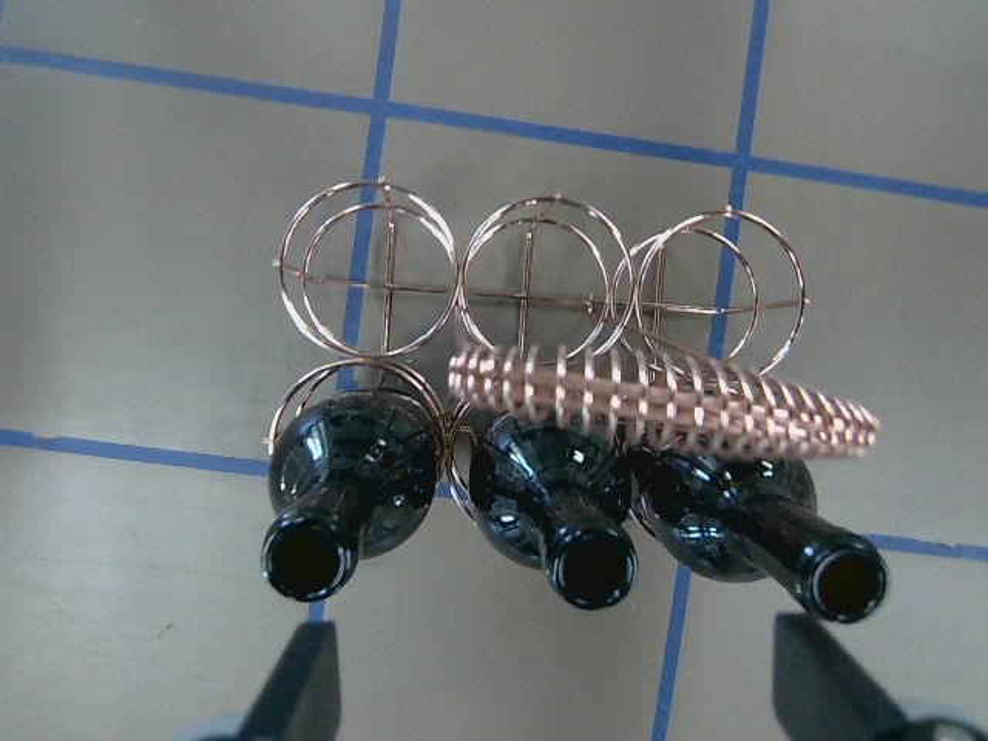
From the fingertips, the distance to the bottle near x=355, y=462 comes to 5.0 inches.
